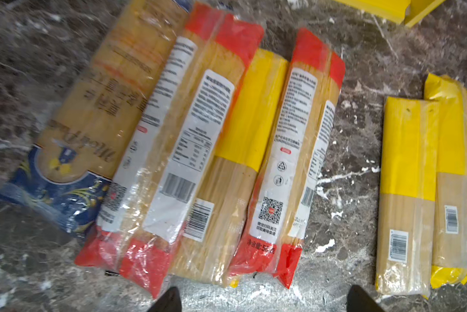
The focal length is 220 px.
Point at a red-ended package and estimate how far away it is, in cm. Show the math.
Location: (132, 242)
Edge pixels: (118, 272), (226, 13)
Apparent span = sqrt((226 - 118)^2 + (272 - 13)^2) = 281 px
Real span: about 26.8 cm
Depth = focal length * real span / apparent span = 220 * 26.8 / 281 = 21.0 cm
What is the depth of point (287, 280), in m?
0.256
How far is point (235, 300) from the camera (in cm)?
25.6
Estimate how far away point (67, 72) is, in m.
0.231
